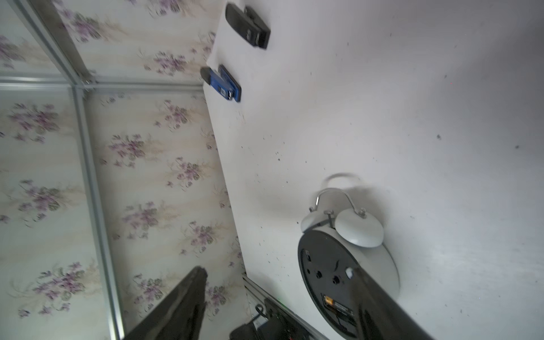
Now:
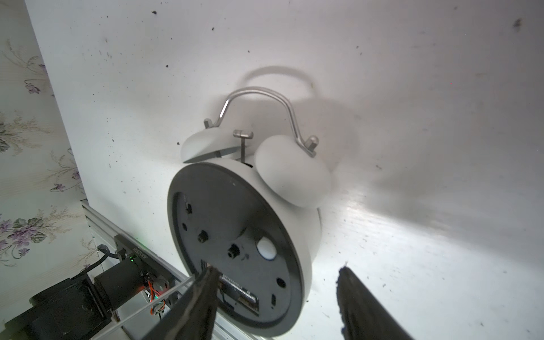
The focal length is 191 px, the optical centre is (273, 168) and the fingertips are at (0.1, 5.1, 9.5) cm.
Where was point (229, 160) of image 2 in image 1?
[324, 227]
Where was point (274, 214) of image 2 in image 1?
[349, 253]
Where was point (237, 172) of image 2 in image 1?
[328, 232]
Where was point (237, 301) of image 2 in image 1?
[347, 321]
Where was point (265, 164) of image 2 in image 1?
[340, 226]
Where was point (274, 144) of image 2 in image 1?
[343, 214]
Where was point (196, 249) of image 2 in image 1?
[316, 285]
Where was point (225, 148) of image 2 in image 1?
[321, 221]
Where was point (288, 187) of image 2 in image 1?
[354, 237]
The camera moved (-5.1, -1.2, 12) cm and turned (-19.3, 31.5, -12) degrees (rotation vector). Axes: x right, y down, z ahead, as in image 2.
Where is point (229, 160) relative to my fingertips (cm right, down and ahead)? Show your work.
Match in image 1: (324, 227)
Lens distortion: small, but non-square pixels can throw off triangulation
Estimated depth ≈ 11.2 cm
Right of the camera = (x − centre x) × depth / focal length = (229 − 273) × 11.2 / 191 = -2.6 cm
Down from the camera = (y − centre y) × depth / focal length = (160 − 168) × 11.2 / 191 = -0.5 cm
Offset = (right, down, depth) − fingertips = (-2.6, -0.5, 11.2) − (0.1, 5.1, 9.5) = (-2.7, -5.6, 1.7) cm
Would the fingertips close on that exact spot? no
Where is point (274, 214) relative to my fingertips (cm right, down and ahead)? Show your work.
Match in image 1: (349, 253)
Lens distortion: small, but non-square pixels can throw off triangulation
Estimated depth ≈ 9.3 cm
Right of the camera = (x − centre x) × depth / focal length = (274 − 273) × 9.3 / 191 = 0.0 cm
Down from the camera = (y − centre y) × depth / focal length = (214 − 168) × 9.3 / 191 = 2.2 cm
Offset = (right, down, depth) − fingertips = (0.0, 2.2, 9.3) − (0.1, 5.1, 9.5) = (-0.1, -2.9, -0.2) cm
Would the fingertips close on that exact spot? no
